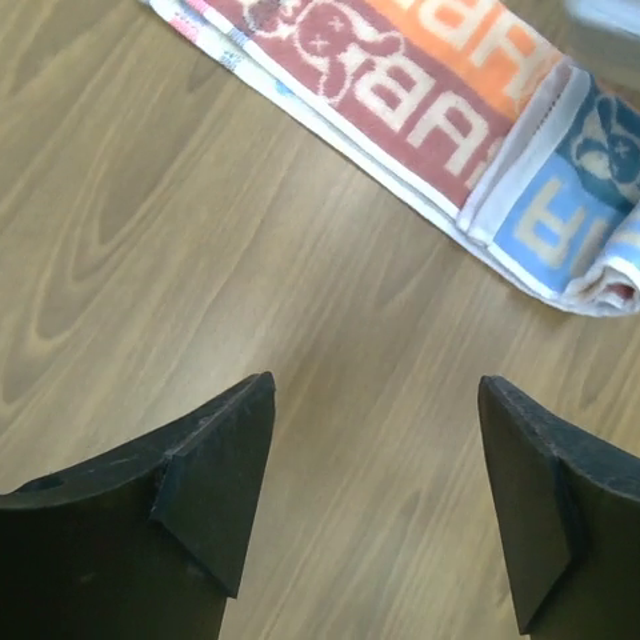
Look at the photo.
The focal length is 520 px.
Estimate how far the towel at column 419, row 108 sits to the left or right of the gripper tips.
right: 2.0 centimetres
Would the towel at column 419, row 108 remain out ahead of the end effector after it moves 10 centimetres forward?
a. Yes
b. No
a.
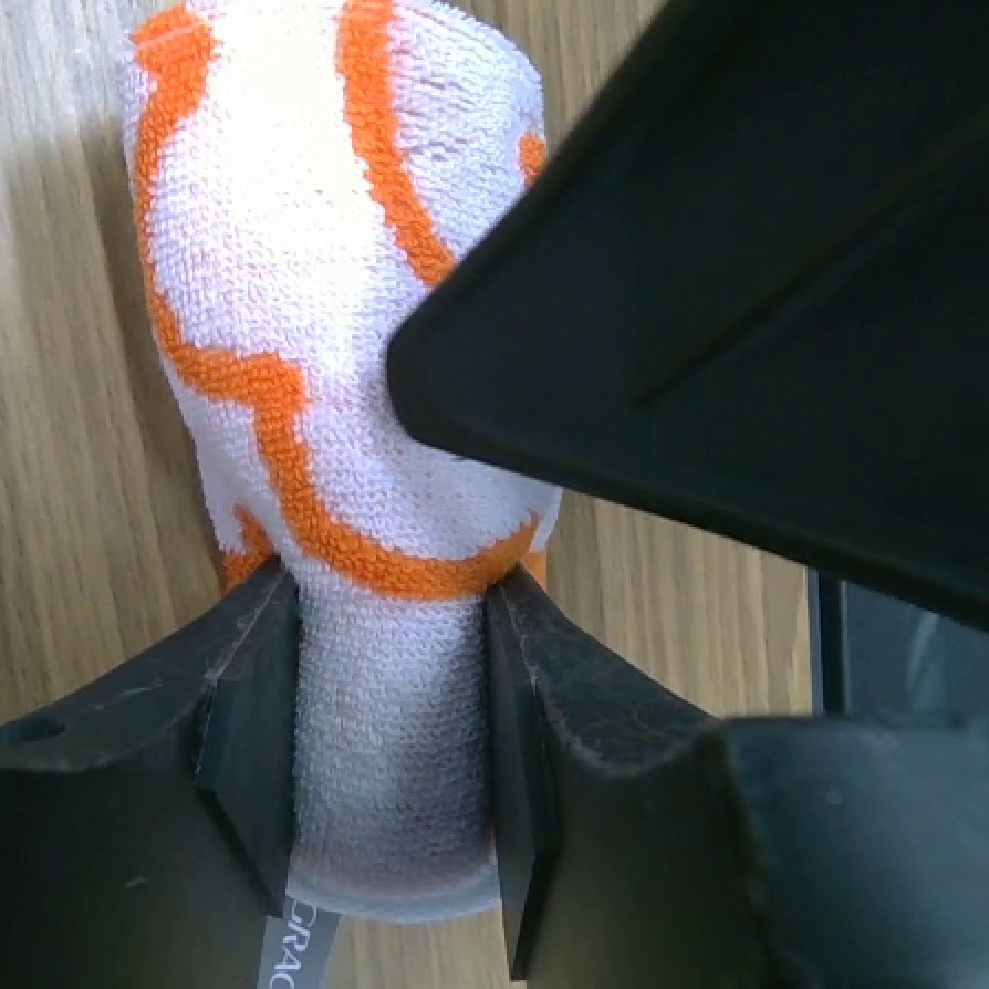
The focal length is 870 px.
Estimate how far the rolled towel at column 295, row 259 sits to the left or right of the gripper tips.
left: 1.1 centimetres
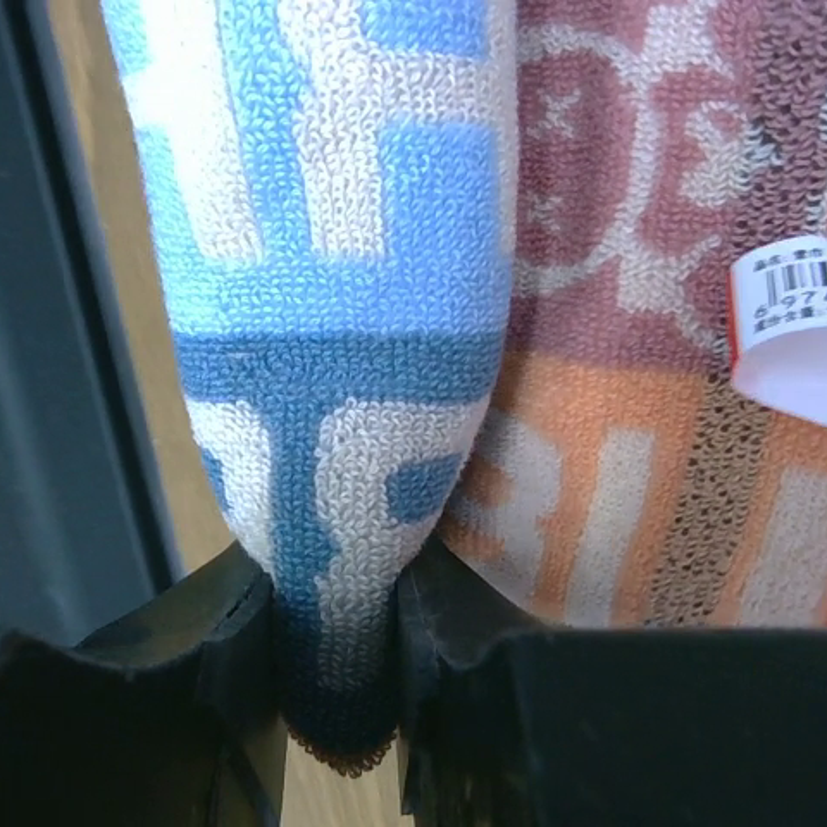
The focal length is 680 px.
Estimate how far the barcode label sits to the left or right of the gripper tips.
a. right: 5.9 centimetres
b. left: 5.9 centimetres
a.
